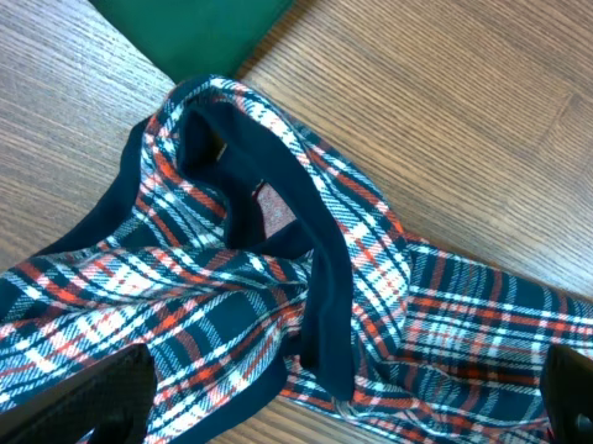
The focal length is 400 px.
Q1. In the picture, is moving to the plaid garment at (x=456, y=324) from the centre a move away from or towards the right edge? Answer in JSON.
A1. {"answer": "towards"}

Q2. Splitting the image down the middle, would the left piece hold more or less of the plaid garment at (x=456, y=324) than the right piece? Answer in JSON.
A2. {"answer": "less"}

